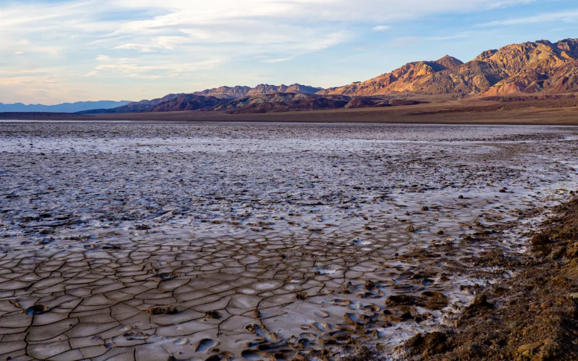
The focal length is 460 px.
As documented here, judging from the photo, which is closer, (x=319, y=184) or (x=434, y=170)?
(x=319, y=184)

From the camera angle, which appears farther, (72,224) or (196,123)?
(196,123)

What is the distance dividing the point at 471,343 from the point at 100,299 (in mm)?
3183

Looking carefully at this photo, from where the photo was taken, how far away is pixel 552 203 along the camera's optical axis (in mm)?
8586

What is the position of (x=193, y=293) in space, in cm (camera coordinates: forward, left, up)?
(441, 92, -109)

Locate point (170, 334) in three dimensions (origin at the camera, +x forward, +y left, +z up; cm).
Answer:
(357, 93, -120)

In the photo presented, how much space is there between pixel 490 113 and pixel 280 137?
6121 centimetres

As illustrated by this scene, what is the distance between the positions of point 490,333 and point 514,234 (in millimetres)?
3595

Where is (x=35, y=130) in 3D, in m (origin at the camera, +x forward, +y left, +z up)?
(38.88, 21.53, 4.29)

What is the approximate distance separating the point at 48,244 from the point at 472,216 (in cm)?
638

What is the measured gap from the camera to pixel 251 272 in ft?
16.4

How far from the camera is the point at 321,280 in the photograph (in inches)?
188

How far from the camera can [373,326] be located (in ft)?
12.2

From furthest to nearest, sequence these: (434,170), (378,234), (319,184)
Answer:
1. (434,170)
2. (319,184)
3. (378,234)

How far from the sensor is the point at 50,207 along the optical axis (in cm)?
799

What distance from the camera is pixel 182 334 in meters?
3.57

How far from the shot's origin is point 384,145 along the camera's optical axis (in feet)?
78.6

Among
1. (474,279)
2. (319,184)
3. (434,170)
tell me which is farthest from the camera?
(434,170)

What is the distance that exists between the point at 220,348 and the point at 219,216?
433 centimetres

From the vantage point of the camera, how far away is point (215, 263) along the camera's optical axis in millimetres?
5281

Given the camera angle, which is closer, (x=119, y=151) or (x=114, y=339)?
(x=114, y=339)

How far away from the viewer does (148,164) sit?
14.4m

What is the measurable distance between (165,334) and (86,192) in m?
6.90
